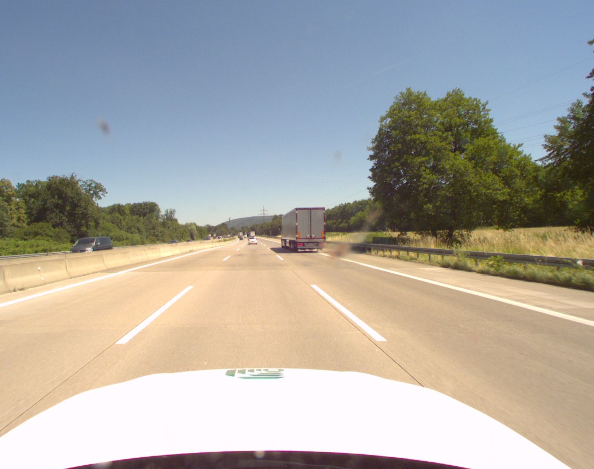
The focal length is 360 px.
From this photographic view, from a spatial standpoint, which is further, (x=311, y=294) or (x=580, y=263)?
(x=580, y=263)

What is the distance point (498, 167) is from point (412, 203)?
6.23m

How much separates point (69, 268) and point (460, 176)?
26667 mm

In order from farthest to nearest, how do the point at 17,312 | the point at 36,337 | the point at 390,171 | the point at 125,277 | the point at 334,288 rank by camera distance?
the point at 390,171 > the point at 125,277 > the point at 334,288 > the point at 17,312 > the point at 36,337

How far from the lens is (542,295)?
9.47m

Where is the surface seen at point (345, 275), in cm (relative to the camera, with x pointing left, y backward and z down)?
(-172, -1397, 152)

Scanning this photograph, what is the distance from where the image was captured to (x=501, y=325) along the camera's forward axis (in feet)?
20.8

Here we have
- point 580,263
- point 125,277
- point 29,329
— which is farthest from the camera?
point 125,277

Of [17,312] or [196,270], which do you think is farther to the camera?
[196,270]

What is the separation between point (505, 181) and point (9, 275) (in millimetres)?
30013

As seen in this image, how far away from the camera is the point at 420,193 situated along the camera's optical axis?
3058 centimetres

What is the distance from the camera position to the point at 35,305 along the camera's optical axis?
770 centimetres

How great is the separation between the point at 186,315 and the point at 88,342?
203 centimetres

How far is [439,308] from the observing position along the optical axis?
776 cm

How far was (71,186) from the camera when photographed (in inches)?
2895

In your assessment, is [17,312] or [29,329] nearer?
[29,329]

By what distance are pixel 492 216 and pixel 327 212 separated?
1461 cm

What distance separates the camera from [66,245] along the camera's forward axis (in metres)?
58.9

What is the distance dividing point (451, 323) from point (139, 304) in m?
6.33

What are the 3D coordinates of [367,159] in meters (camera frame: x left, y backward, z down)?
(-6.03, -33.45, -6.65)

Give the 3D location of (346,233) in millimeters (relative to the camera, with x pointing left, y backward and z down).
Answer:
(-6794, -53944, -186)

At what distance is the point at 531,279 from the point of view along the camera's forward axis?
1227 centimetres

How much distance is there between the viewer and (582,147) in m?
29.2
